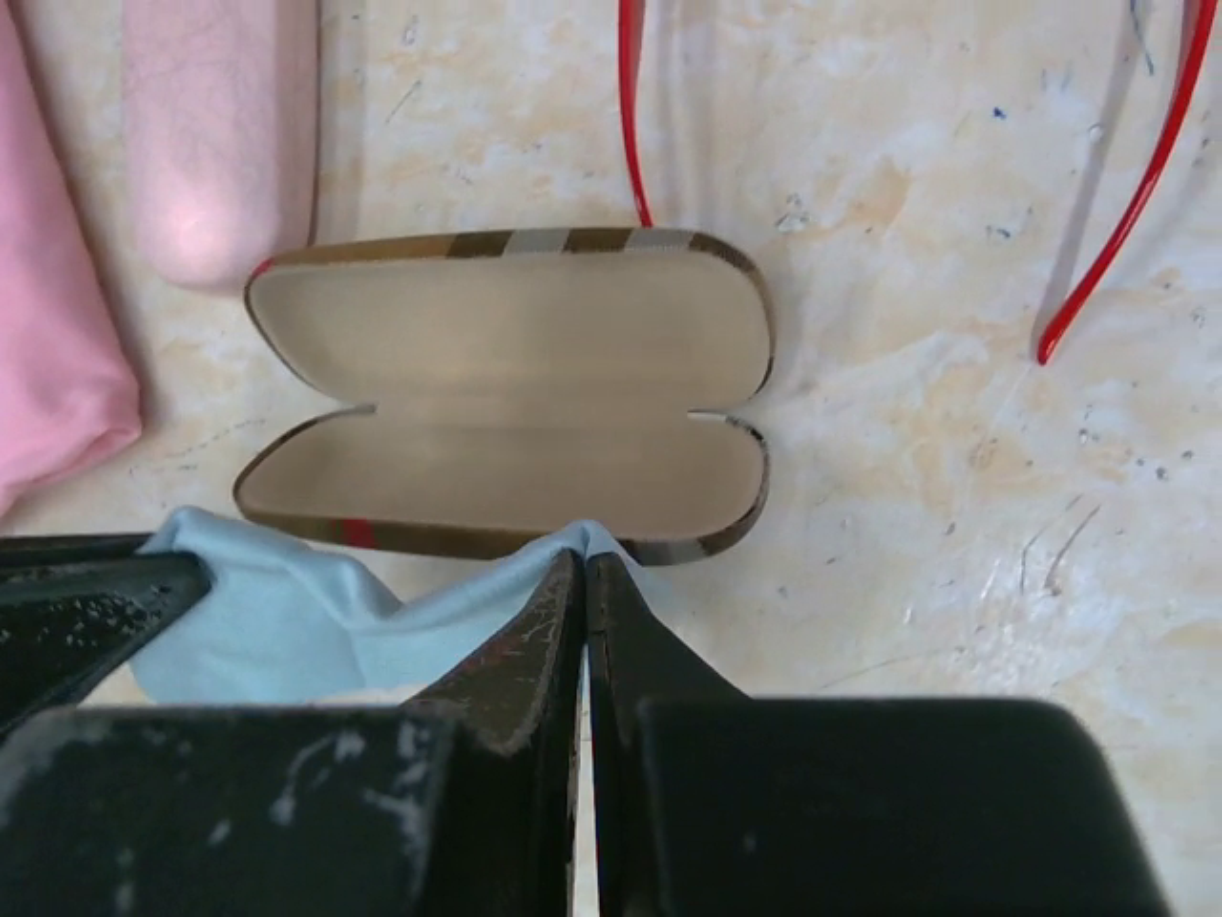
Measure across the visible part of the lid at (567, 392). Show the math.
Physical size: about 14.6 cm
Opposite edges: (311, 385), (746, 398)
Size in the image = sqrt((746 - 311)^2 + (398 - 385)^2) = 435 px
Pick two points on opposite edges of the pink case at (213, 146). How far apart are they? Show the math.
Physical size: about 6.2 cm
Opposite edges: (126, 146), (314, 146)
Size in the image = 314 - 126 = 188 px
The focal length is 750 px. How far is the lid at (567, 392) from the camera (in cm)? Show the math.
Distance from the camera = focal length * physical size / size in the image = 750 * 14.6 / 435 = 25.2 cm
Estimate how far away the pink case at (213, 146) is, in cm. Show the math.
Distance from the camera = focal length * physical size / size in the image = 750 * 6.2 / 188 = 24.7 cm
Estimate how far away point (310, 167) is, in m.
0.26
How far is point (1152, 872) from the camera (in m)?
0.03
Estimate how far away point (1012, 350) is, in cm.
20.7
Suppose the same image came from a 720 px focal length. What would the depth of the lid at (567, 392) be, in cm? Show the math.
Distance from the camera = focal length * physical size / size in the image = 720 * 14.6 / 435 = 24.2 cm
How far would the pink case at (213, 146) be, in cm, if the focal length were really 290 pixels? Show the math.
Distance from the camera = focal length * physical size / size in the image = 290 * 6.2 / 188 = 9.6 cm
